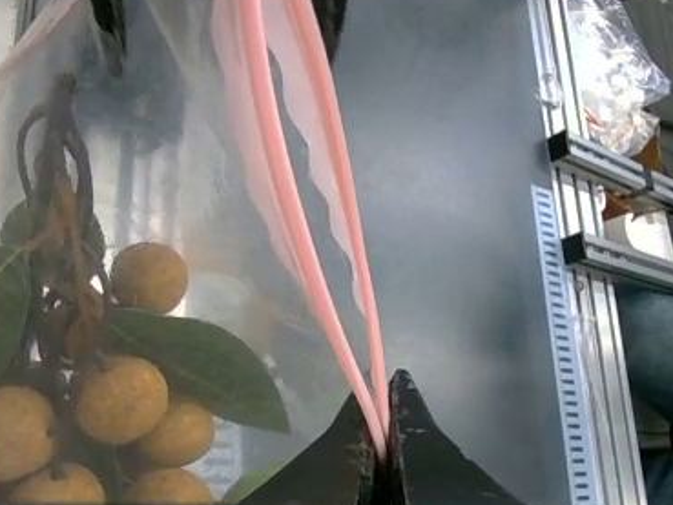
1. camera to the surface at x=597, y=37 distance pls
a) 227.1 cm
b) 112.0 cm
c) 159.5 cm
b)
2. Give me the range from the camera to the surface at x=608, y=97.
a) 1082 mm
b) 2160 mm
a)
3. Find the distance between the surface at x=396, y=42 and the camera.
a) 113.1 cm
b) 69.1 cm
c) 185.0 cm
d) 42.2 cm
b)
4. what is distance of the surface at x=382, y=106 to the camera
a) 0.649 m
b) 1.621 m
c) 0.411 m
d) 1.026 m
a)
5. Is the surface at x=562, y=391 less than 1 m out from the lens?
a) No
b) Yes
b)
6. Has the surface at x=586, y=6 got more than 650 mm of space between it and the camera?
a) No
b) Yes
b)
